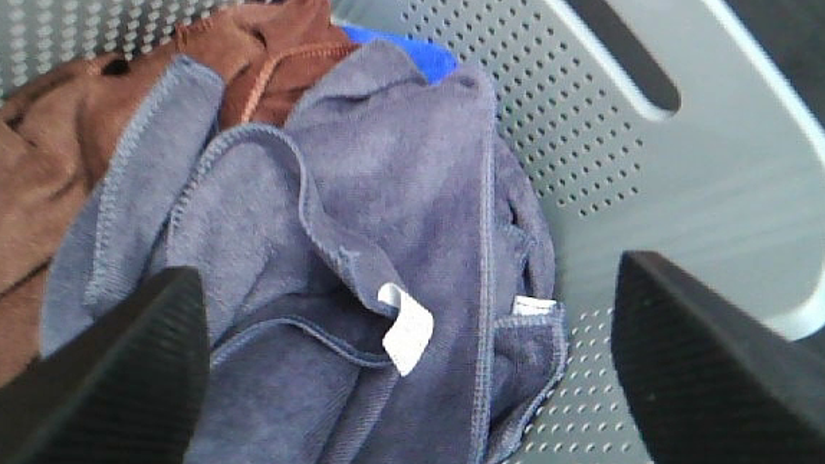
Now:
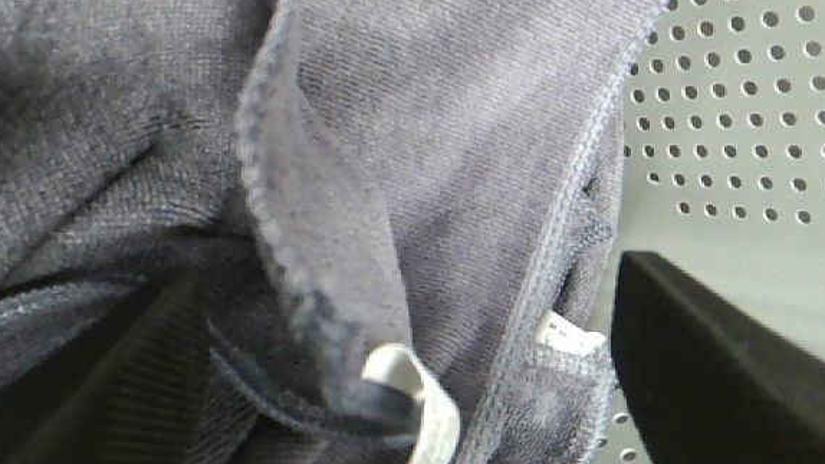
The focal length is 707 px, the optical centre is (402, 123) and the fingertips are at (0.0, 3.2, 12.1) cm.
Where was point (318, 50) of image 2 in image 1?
[330, 193]
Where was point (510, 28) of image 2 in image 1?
[419, 150]
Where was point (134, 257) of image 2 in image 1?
[275, 308]
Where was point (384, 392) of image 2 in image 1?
[391, 308]
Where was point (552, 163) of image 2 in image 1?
[473, 209]
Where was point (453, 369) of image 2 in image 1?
[460, 338]
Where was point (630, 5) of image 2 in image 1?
[475, 118]
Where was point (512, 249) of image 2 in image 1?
[470, 262]
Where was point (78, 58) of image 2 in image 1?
[230, 229]
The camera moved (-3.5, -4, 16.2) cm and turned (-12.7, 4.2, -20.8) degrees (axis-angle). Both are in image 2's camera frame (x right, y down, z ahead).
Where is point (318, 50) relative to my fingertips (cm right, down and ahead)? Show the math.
Same point in image 1: (330, 193)
Lens distortion: small
Without the rotation = (330, 193) rotated by (12.7, -4.2, 20.8) degrees = (285, -1)
Shift in y = -1 - 50 = -51 px
Pixels from centre = -1 - 123 = -124 px
Depth = (focal length × move down - pixels from centre × move ahead) / shift = (707 × (-4) - (-124) × 16.2) / (-51) = (-2828 - (-2008.8)) / (-51) = -819.2 / (-51) = 16.1 cm
Right of the camera = (x - centre x) × depth / focal length = (318 - 402) × 16.1 / 707 = -1.9 cm
Down from the camera = (y - centre y) × depth / focal length = (50 - 123) × 16.1 / 707 = -1.7 cm
From the fingertips = (right, down, depth) - fingertips = (-1.9, -1.7, 16.1) - (0.0, 3.2, 12.1) = (-1.9, -4.9, 4.0) cm
Between the fingers? no
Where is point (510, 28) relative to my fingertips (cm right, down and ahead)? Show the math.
Same point in image 1: (419, 150)
Lens distortion: small
Without the rotation = (419, 150) rotated by (12.7, -4.2, 20.8) degrees = (386, -10)
Shift in x = 386 - 510 = -124 px
Pixels from centre = 386 - 402 = -16 px
Depth = (focal length × move right - pixels from centre × move ahead) / shift = (707 × (-3.5) - (-16) × 16.2) / (-124) = (-2474.5 - (-259.2)) / (-124) = -2215.3 / (-124) = 17.9 cm
Right of the camera = (x - centre x) × depth / focal length = (510 - 402) × 17.9 / 707 = 2.7 cm
Down from the camera = (y - centre y) × depth / focal length = (28 - 123) × 17.9 / 707 = -2.4 cm
From the fingertips = (right, down, depth) - fingertips = (2.7, -2.4, 17.9) - (0.0, 3.2, 12.1) = (2.7, -5.6, 5.8) cm
Between the fingers? no
